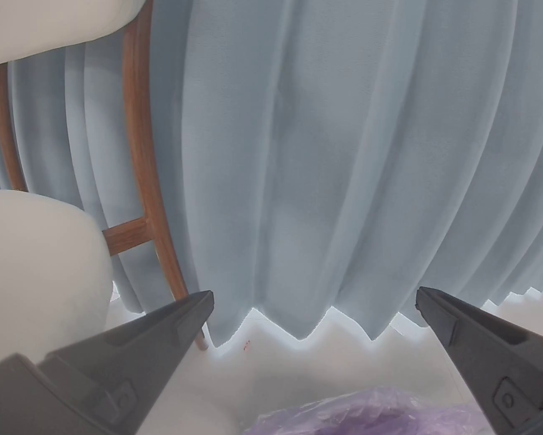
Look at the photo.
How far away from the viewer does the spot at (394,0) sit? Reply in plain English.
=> In this image, the depth of the spot at (394,0) is roughly 5.3 inches.
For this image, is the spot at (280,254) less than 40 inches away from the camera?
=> Yes
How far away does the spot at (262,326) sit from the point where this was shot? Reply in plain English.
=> The spot at (262,326) sits 22.1 inches from the camera.
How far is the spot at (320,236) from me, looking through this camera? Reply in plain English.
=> Relative to the camera, the spot at (320,236) sits at a depth of 13.2 inches.
